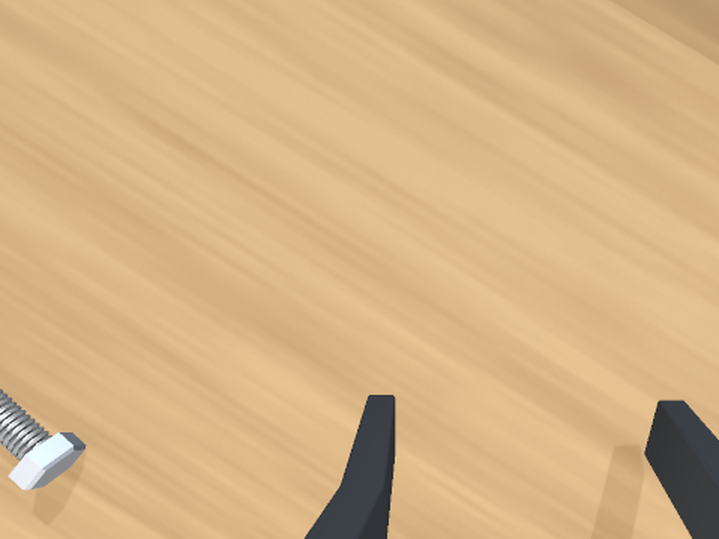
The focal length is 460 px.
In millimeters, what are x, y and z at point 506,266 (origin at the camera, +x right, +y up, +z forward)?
(43, 1, 127)

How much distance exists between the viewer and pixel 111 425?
15.9cm

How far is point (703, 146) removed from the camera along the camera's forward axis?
0.371 feet

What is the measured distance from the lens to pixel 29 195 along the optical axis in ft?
0.527

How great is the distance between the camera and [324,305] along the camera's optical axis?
0.141 metres

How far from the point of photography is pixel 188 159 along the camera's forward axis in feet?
0.485

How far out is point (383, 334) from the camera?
0.137 meters

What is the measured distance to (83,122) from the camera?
0.509 ft

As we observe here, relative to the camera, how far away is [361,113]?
0.442 feet

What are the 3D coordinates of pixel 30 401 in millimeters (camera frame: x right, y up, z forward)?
(-102, -42, 165)

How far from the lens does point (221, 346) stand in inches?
5.87
